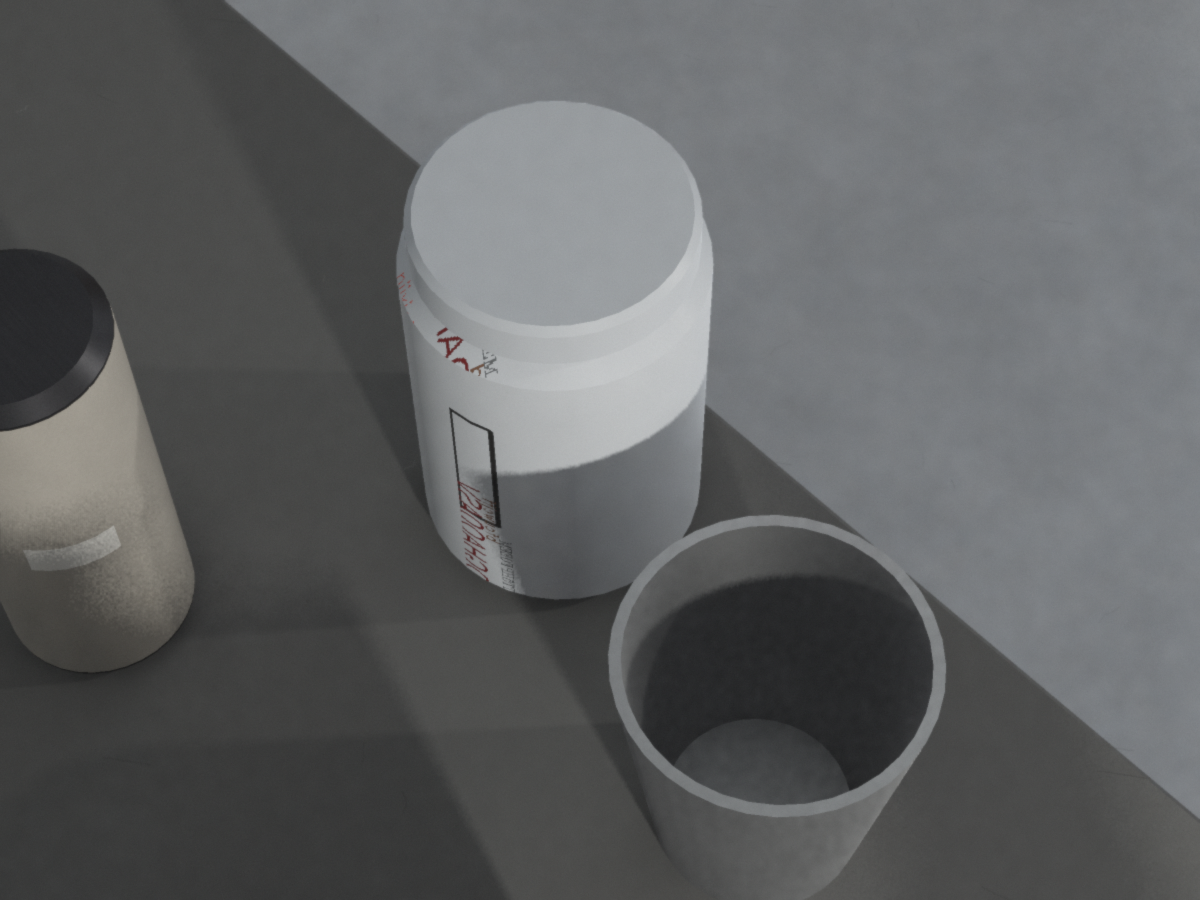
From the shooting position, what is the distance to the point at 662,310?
0.556 metres

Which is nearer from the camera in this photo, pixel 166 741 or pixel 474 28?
pixel 166 741

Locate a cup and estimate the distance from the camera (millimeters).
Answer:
(772, 699), 624 millimeters

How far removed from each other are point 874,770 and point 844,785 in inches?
1.10

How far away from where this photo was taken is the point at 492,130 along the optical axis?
0.578 meters

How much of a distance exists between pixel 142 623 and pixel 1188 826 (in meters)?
0.290

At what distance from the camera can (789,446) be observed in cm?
143.3

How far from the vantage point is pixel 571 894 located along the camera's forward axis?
60.9cm

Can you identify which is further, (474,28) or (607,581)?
(474,28)

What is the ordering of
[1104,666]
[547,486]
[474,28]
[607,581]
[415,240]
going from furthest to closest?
1. [474,28]
2. [1104,666]
3. [607,581]
4. [547,486]
5. [415,240]

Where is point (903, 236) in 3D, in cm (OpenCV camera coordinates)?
(20.2, -14.2, 152.1)

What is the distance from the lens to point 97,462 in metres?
0.562

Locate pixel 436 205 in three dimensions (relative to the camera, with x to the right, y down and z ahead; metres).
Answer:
(-0.040, -0.060, 0.565)

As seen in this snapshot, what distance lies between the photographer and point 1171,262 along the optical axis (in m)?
1.508

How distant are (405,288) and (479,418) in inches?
1.48

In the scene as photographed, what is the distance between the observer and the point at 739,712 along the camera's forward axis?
2.062 ft

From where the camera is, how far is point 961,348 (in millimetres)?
1472

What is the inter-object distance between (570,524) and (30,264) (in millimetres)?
157
